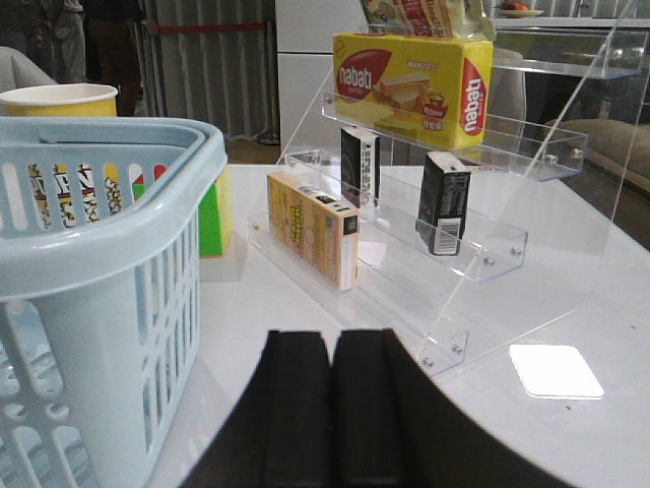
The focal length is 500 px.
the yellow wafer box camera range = 47.2 centimetres
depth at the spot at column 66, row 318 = 20.6 centimetres
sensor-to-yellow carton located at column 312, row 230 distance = 51.8 centimetres
